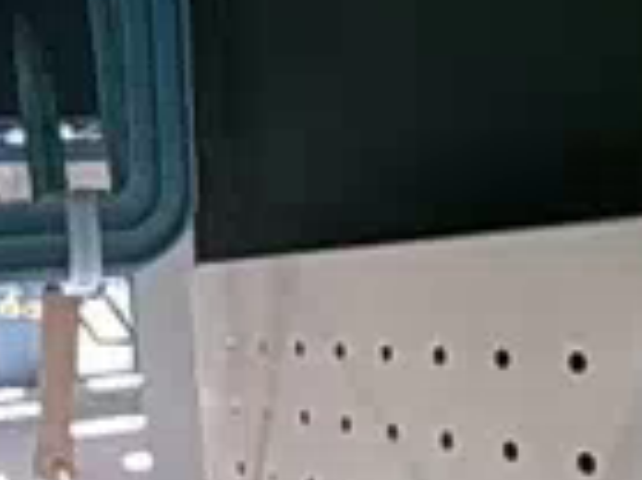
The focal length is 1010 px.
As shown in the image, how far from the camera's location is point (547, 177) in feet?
1.14

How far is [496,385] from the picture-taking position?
1.111 feet

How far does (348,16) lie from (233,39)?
0.300 ft

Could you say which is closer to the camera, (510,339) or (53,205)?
(53,205)

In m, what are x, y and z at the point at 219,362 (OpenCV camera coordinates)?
(-0.050, 0.059, 0.489)

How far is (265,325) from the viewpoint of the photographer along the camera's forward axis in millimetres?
453

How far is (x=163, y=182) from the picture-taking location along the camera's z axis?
15.0 cm

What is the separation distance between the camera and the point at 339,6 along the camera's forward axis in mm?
427

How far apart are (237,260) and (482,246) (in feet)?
0.60

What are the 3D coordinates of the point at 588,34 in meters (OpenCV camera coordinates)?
(0.077, -0.062, 0.329)

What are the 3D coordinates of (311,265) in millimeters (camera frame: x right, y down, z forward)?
(-6, 10, 419)

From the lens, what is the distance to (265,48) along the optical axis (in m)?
0.47

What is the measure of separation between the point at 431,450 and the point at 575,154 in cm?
11.0

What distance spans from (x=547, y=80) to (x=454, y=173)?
51 mm

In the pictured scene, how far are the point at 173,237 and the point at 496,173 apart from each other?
22.8 cm

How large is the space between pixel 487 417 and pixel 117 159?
22.1 cm

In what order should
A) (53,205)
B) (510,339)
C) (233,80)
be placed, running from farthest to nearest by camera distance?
(233,80)
(510,339)
(53,205)

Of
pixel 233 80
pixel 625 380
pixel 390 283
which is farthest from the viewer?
pixel 233 80

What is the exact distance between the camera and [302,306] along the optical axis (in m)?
0.43

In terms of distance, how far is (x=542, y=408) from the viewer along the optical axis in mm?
323

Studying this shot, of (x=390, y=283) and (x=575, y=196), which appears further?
(x=390, y=283)

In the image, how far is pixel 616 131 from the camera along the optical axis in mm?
324
